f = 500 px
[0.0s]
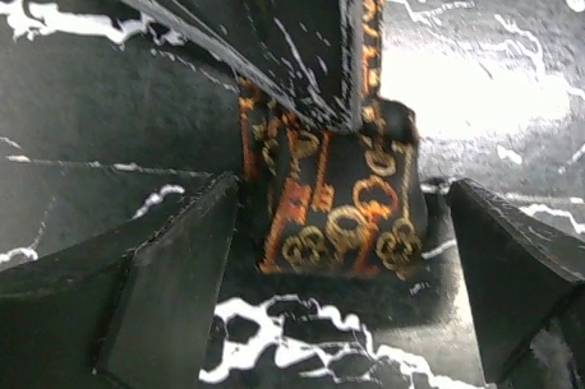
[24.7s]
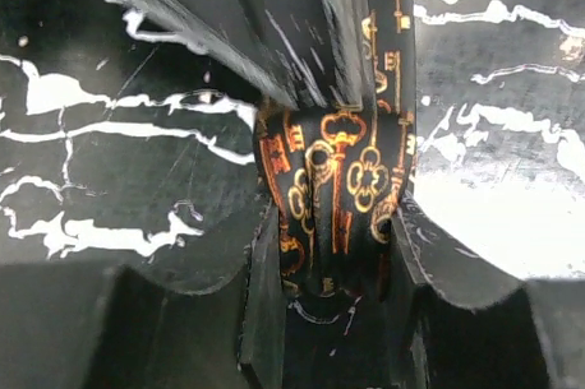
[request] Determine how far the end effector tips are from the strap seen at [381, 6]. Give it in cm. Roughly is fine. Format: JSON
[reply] {"estimate_cm": 5}
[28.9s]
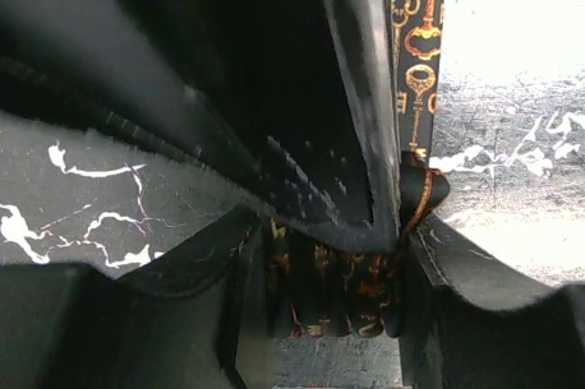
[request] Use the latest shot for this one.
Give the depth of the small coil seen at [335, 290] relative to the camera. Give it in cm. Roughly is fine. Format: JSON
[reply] {"estimate_cm": 11}
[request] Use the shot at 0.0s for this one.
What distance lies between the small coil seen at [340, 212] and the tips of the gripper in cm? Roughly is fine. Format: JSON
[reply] {"estimate_cm": 2}
